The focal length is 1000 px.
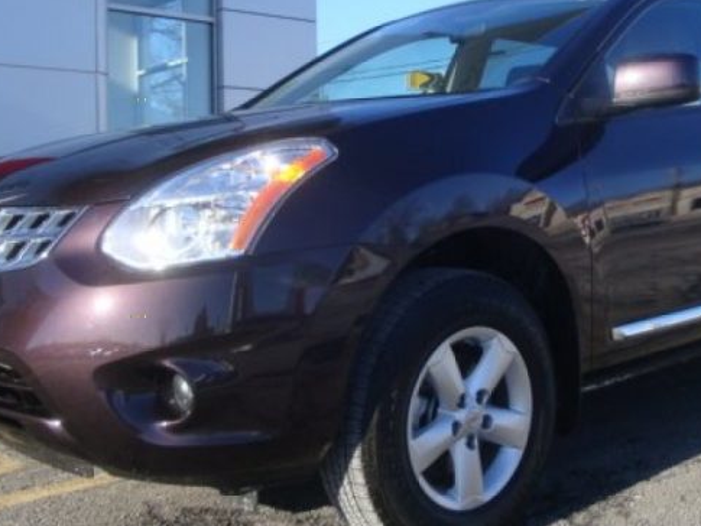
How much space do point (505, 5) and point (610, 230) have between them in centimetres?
125

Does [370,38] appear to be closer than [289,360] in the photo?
No

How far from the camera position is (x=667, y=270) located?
10.9 feet

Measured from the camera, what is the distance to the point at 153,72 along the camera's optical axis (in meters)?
11.3

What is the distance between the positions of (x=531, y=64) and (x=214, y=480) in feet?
5.61

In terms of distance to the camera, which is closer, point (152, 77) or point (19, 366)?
point (19, 366)

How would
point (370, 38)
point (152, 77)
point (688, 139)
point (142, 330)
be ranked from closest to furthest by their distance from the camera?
point (142, 330) < point (688, 139) < point (370, 38) < point (152, 77)

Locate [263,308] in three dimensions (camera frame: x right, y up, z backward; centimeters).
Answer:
(-20, -11, -240)

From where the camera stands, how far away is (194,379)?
2351mm

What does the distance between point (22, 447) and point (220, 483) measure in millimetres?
571

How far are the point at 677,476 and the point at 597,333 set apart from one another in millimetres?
704

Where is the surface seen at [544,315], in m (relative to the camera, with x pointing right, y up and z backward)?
(0.62, -0.17, -3.16)

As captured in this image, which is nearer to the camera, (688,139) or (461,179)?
(461,179)

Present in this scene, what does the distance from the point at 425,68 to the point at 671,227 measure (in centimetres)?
107

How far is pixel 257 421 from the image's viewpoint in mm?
2422

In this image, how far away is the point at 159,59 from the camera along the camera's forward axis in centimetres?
1135

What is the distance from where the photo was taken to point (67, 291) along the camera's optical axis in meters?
2.40

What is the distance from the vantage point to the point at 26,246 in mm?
2561

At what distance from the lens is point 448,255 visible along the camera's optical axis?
9.64ft

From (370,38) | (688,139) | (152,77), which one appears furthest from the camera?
(152,77)

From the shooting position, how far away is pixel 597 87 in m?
3.21

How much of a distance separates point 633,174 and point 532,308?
0.58 meters

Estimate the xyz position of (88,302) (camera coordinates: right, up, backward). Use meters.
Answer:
(-0.61, -0.09, -2.38)
